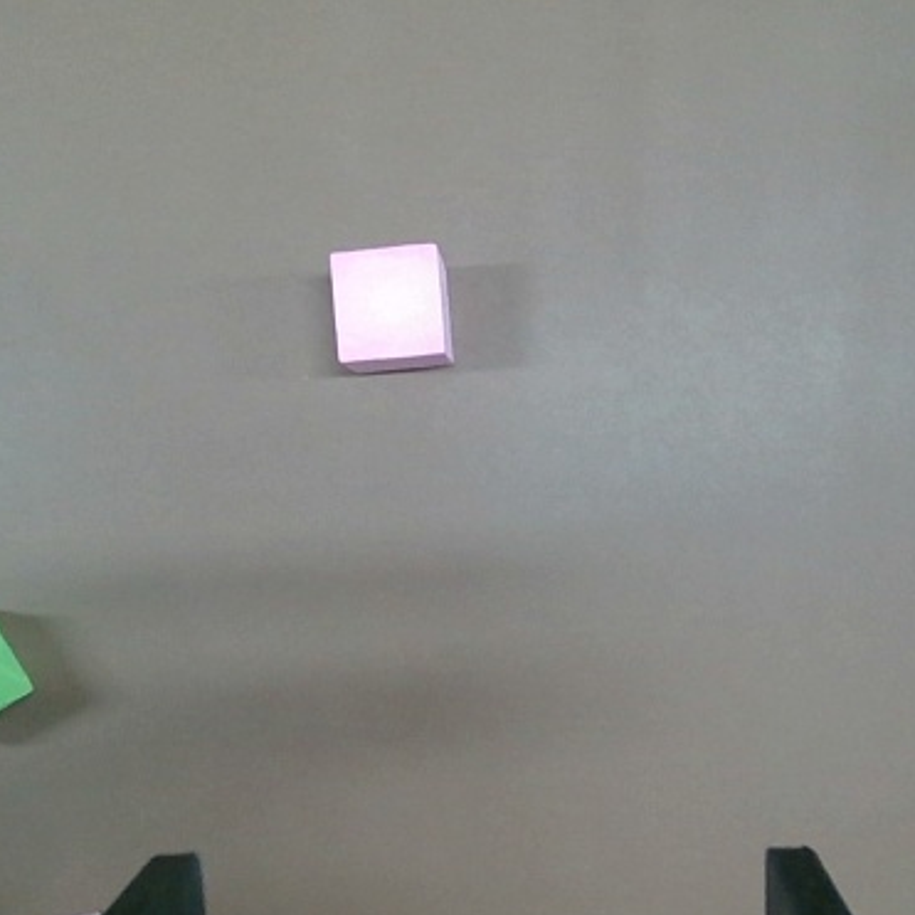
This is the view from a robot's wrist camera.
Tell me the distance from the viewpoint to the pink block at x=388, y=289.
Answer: 53.2 cm
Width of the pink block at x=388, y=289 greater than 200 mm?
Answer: No
